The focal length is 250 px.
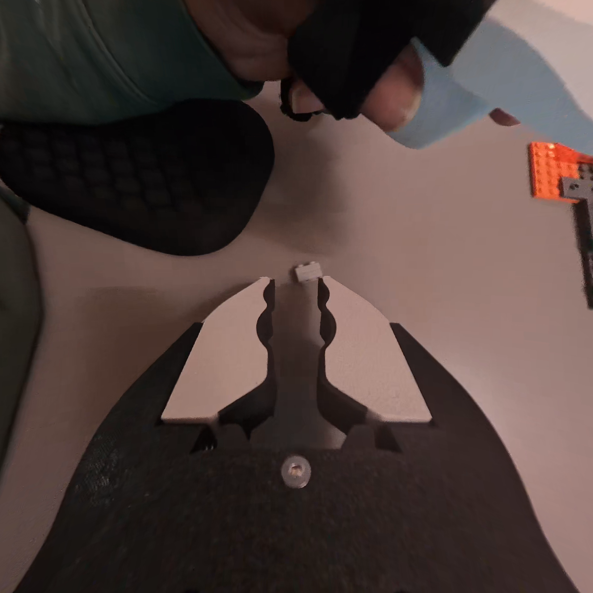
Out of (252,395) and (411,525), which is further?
(252,395)

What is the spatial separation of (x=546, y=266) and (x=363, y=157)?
150 millimetres

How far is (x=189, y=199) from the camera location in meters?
0.160

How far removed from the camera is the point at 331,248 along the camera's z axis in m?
0.174

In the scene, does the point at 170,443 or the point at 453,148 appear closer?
the point at 170,443

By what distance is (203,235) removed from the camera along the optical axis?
16.0 centimetres

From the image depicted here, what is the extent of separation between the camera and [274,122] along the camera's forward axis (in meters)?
0.198

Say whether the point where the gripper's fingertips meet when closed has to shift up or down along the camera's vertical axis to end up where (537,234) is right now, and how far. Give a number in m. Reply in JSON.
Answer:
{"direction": "up", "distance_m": 0.036}

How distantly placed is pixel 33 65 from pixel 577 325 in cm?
36.4

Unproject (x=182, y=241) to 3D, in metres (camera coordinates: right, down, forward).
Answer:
(-0.073, -0.035, 0.160)

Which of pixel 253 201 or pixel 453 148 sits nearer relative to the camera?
pixel 253 201

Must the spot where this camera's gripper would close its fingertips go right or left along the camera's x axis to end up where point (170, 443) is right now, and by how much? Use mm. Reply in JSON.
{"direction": "left", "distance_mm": 29}

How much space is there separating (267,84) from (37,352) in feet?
0.837

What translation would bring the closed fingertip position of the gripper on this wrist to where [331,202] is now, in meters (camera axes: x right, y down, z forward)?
(0.025, -0.060, 0.038)

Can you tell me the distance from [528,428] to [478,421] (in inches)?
5.37

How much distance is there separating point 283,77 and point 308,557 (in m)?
0.177

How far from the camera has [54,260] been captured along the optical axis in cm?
16.7

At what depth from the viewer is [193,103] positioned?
180mm

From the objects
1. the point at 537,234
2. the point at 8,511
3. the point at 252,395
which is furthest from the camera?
the point at 537,234

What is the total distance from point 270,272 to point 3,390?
0.528 feet

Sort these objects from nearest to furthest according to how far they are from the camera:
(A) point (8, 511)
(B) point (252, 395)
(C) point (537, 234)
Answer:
(B) point (252, 395)
(A) point (8, 511)
(C) point (537, 234)

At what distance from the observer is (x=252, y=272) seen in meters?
0.168

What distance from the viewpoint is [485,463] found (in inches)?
2.13

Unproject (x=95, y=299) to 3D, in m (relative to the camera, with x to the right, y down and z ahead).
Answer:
(-0.130, 0.002, 0.161)

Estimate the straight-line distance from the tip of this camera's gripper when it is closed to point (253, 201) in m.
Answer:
0.071

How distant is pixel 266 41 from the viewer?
105 millimetres

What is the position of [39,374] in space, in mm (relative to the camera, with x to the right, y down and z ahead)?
(-155, 47, 150)
